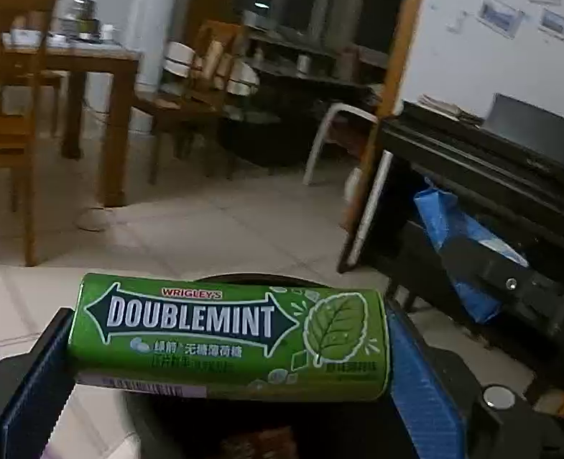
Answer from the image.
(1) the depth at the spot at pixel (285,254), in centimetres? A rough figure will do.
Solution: 211 centimetres
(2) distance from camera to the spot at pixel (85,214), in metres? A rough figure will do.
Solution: 1.93 metres
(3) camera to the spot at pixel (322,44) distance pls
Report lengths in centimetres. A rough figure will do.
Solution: 453 centimetres
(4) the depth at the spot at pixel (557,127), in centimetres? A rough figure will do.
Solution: 139 centimetres
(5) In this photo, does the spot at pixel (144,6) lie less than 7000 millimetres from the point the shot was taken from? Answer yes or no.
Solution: yes
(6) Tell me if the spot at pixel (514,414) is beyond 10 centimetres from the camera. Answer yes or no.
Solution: no
